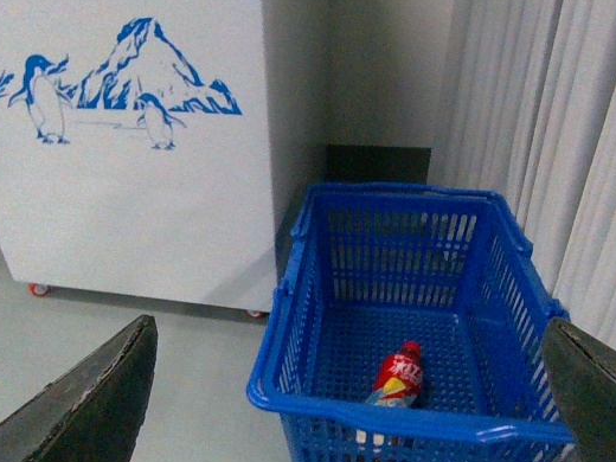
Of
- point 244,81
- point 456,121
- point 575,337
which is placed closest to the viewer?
point 575,337

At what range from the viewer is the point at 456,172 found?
3.348ft

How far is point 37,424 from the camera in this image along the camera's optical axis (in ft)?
0.23

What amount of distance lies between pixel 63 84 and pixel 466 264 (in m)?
0.64

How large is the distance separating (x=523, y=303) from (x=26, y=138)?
2.255 ft

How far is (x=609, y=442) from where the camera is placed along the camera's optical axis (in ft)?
0.27

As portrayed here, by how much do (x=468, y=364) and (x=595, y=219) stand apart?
0.33 meters

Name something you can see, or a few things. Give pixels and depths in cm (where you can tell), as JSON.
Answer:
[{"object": "drink", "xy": [398, 376], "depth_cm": 67.1}, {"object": "blue shopping basket", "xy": [403, 192]}]

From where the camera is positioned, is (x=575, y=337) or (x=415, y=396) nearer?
(x=575, y=337)

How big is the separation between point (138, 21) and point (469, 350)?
66.7 centimetres

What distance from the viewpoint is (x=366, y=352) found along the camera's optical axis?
0.78 m

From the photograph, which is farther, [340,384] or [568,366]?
[340,384]

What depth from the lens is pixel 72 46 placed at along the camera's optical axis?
23.18 inches

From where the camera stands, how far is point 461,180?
3.282 ft

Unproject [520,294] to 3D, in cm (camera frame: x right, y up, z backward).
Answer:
(23.5, -7.0, -52.1)

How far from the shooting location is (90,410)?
0.247ft

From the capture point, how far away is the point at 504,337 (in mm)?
597

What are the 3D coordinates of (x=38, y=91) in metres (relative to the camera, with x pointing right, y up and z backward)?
(-0.362, 0.187, -0.626)
